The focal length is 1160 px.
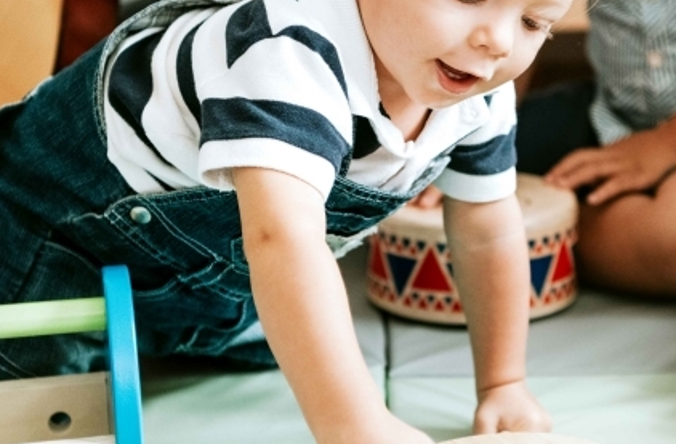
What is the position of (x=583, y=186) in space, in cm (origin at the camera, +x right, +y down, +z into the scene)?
(26, -4, 123)

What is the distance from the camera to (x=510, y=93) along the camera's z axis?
0.86 metres

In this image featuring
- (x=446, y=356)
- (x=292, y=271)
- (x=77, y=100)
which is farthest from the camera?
(x=446, y=356)

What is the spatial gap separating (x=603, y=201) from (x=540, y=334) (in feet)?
0.59

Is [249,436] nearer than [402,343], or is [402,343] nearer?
[249,436]

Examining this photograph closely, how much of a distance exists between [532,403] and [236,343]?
274 millimetres

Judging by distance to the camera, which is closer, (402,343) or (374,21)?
(374,21)

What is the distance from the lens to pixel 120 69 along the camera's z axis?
826mm

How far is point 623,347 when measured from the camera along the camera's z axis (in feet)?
3.34

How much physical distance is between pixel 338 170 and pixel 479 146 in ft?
0.57

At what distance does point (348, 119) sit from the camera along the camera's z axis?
702 mm

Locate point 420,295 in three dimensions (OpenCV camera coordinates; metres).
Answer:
(0.08, 0.07, 1.10)

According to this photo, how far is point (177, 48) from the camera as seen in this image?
2.58 ft

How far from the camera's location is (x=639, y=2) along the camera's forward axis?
1.22 m

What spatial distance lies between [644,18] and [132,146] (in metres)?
0.64

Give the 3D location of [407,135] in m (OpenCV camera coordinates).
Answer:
(0.05, -0.06, 0.79)

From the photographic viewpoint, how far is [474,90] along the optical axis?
0.71m

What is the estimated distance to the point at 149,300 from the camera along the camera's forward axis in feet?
3.01

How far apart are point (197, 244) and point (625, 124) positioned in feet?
2.00

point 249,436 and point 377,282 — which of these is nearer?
point 249,436

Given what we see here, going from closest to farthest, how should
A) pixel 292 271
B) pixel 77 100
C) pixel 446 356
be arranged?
1. pixel 292 271
2. pixel 77 100
3. pixel 446 356

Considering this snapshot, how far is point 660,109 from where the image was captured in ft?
4.07

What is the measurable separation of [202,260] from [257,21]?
24cm
